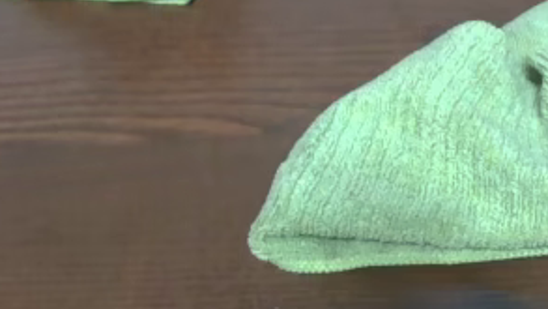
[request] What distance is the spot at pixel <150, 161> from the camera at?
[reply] About 0.318 m from the camera.
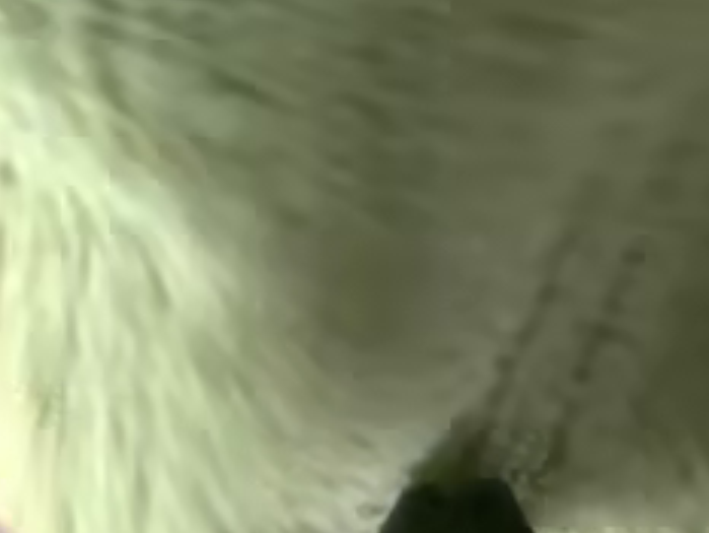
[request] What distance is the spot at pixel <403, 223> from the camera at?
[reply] About 0.084 m from the camera.
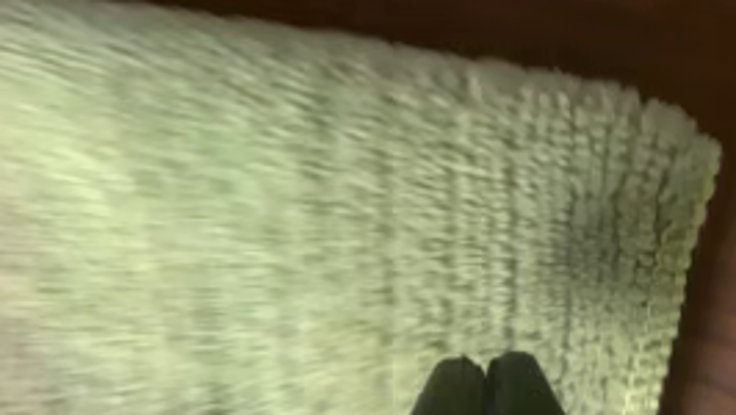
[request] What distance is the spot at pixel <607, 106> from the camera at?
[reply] About 0.123 m from the camera.
